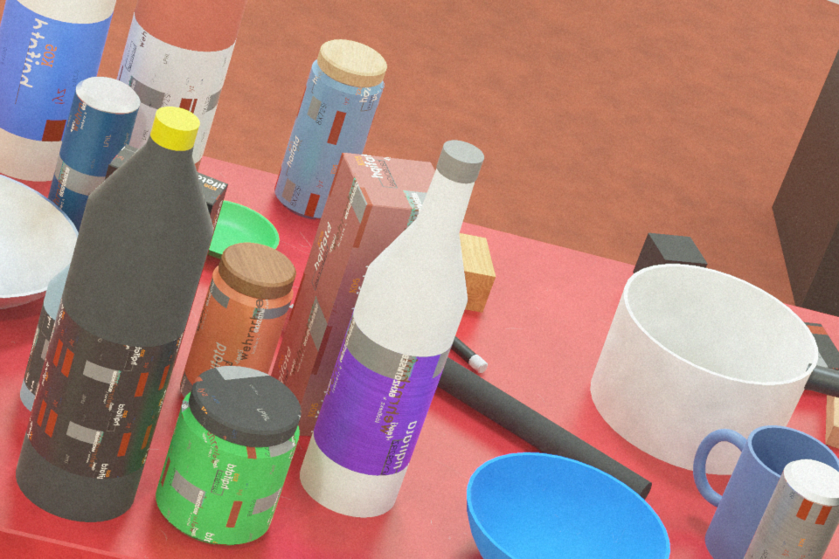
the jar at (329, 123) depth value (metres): 2.3
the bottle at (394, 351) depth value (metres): 1.9
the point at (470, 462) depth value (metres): 2.1
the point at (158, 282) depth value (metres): 1.8
